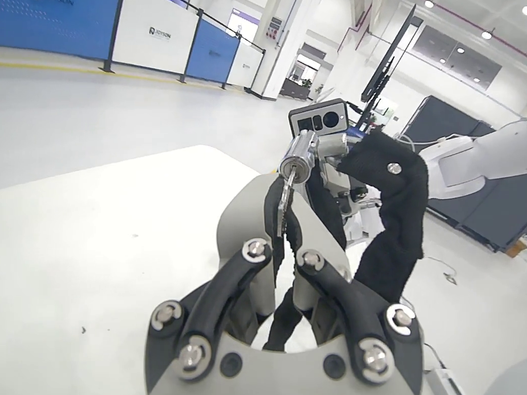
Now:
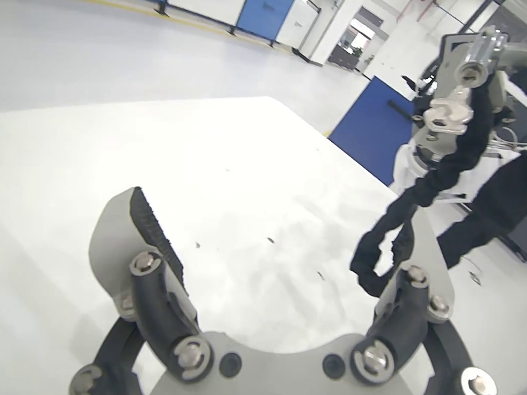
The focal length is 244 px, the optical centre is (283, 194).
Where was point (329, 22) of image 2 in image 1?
[275, 61]
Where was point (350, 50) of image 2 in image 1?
[300, 82]
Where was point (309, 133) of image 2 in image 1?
[244, 175]
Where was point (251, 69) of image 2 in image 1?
[203, 112]
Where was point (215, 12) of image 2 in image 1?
[162, 64]
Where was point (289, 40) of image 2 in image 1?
[240, 80]
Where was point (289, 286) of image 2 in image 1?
hidden
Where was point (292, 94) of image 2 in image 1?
[248, 130]
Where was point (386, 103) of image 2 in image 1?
hidden
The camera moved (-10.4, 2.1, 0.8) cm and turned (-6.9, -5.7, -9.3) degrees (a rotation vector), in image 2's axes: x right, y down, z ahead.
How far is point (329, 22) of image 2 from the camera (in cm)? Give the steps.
Match in image 1: (275, 61)
Lens distortion: too large to triangulate
Depth: about 471.2 cm
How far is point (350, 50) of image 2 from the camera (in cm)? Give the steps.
Match in image 1: (300, 82)
Lens distortion: small
Corrected for the turn = (300, 82) rotated by (6.9, 5.7, 9.3) degrees = (349, 49)
Shift in x = 349 - 350 = -1 px, too small to triangulate
Depth: about 584.0 cm
